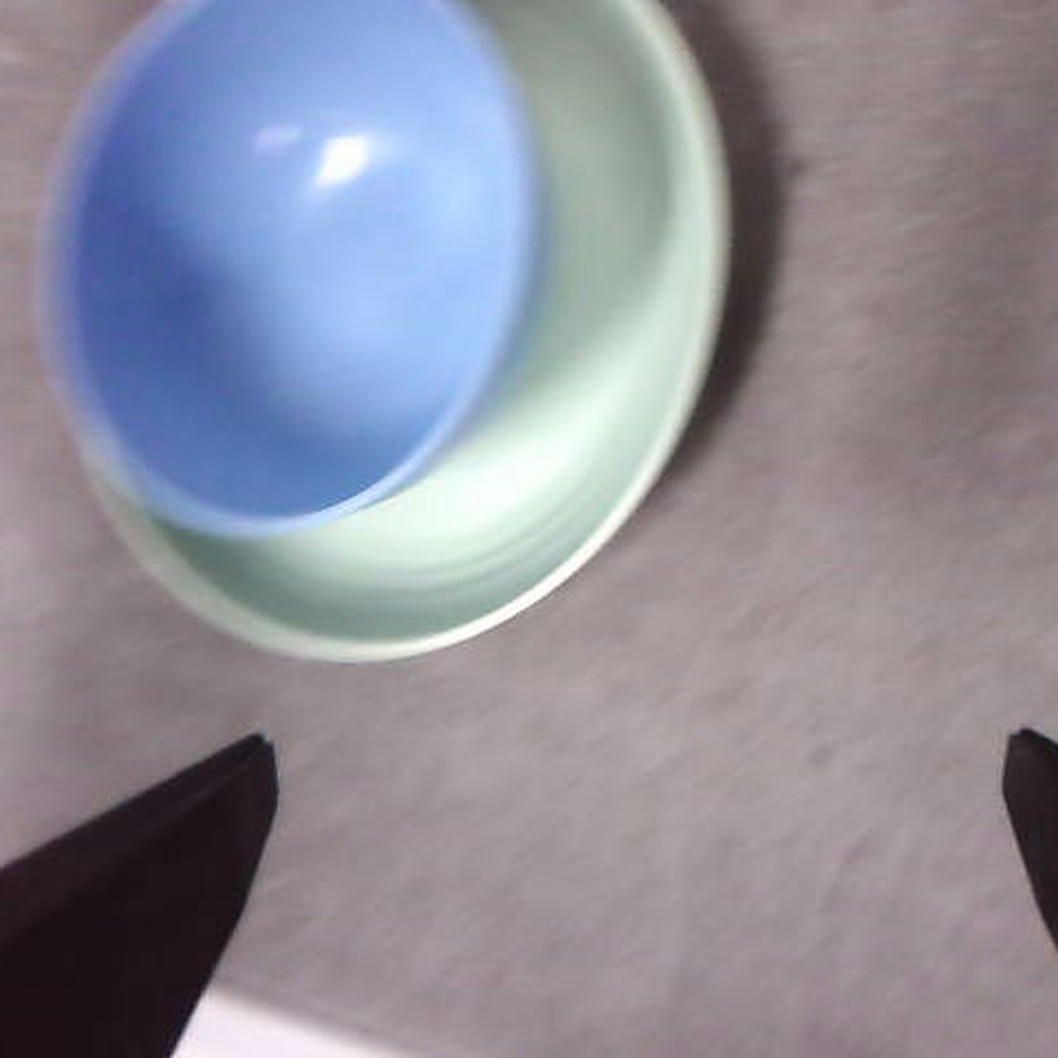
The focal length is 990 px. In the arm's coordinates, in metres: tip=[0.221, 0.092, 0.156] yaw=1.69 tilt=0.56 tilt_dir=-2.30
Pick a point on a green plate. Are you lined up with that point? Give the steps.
Green plate: at (622, 373)
Going straight down, the gripper lands at: (848, 665)
Gap right in the image ≈ -0.057 m
Gap up in the image ≈ 0.075 m
Image right, in the arm's axes = (cos(yaw), sin(yaw)) = (cos(1.69), sin(1.69)) = (-0.119, 0.993)
Image up, in the arm's axes = (-sin(yaw), cos(yaw)) = (-0.993, -0.119)
Move = gap right × image right + gap up × image up = -0.057 × (-0.119, 0.993) + 0.075 × (-0.993, -0.119) = (-0.068, -0.066) m
Goal = tip + move = (0.221, 0.092) + (-0.068, -0.066) = (0.153, 0.026) m
Length of the move = √((-0.068)² + (-0.066)²) = 0.095 m
Lined up (within 0.02 m)? 0.095 ≥ 0.02, so no
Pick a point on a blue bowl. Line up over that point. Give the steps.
Blue bowl: at (281, 254)
Going straight down, the gripper lands at: (848, 665)
Gap right in the image ≈ -0.165 m
Gap up in the image ≈ 0.115 m
Image right, in the arm's axes = (cos(yaw), sin(yaw)) = (cos(1.69), sin(1.69)) = (-0.119, 0.993)
Image up, in the arm's axes = (-sin(yaw), cos(yaw)) = (-0.993, -0.119)
Move = gap right × image right + gap up × image up = -0.165 × (-0.119, 0.993) + 0.115 × (-0.993, -0.119) = (-0.095, -0.178) m
Goal = tip + move = (0.221, 0.092) + (-0.095, -0.178) = (0.126, -0.086) m
Length of the move = √((-0.095)² + (-0.178)²) = 0.202 m
Lined up before the move (within 0.02 m)? 0.202 ≥ 0.02, so no
